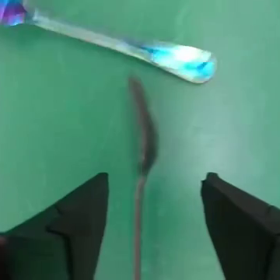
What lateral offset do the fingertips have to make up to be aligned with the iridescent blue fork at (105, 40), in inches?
left 1.2 in
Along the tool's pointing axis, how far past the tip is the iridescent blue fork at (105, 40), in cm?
around 10.9 cm
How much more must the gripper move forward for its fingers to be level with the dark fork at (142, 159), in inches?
around 2.7 in
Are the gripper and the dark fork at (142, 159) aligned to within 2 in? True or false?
true
